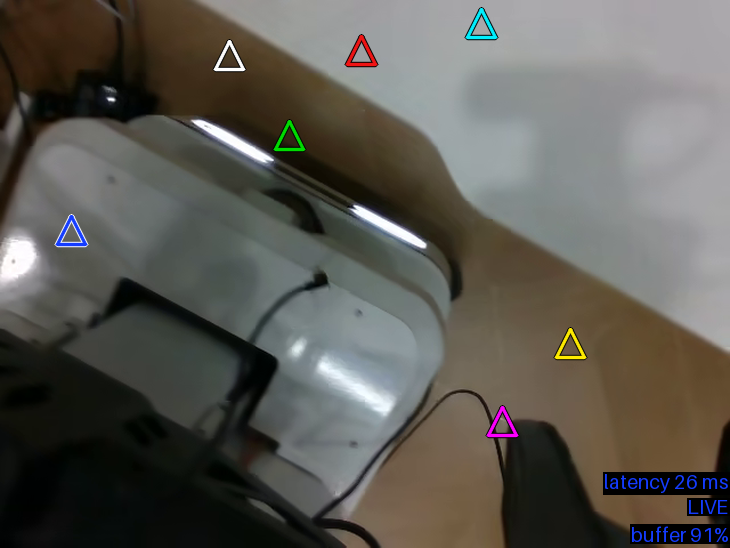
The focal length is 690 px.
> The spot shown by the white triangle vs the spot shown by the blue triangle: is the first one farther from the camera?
yes
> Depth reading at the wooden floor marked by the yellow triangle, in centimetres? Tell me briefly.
About 138.1 cm.
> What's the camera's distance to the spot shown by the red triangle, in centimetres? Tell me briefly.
Estimated at 41.9 cm.
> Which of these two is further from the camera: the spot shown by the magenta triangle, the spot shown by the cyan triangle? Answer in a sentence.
The spot shown by the magenta triangle lies farther out.
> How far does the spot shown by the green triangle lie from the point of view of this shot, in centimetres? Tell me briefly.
Roughly 137.8 cm.
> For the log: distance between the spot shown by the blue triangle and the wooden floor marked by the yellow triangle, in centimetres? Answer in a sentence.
The distance is about 96.7 cm.
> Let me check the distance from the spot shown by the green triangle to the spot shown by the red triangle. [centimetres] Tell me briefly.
Looks like 98.0 cm.
